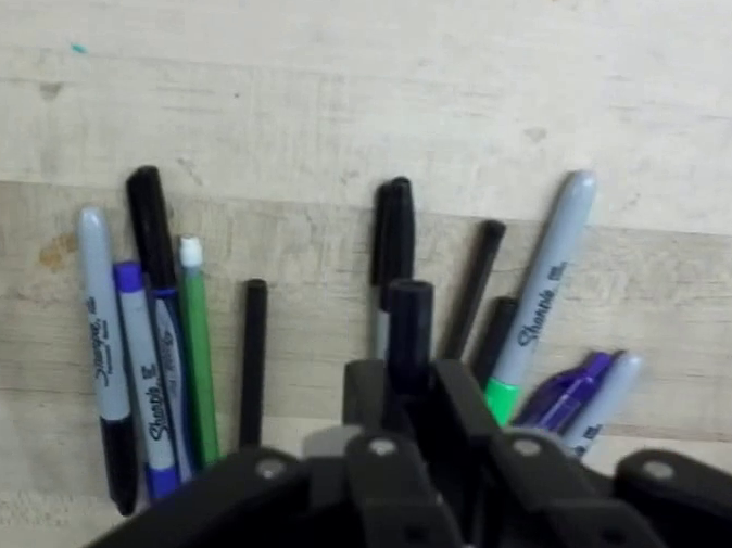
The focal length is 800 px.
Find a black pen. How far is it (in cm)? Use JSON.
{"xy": [411, 321], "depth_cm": 16.6}
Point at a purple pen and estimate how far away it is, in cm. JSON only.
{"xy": [573, 389], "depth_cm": 32.3}
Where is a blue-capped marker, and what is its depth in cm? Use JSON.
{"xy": [147, 376], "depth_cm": 31.1}
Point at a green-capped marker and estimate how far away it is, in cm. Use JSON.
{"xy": [547, 280], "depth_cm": 29.7}
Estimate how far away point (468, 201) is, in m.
0.295
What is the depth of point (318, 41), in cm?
26.8
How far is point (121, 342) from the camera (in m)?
0.307
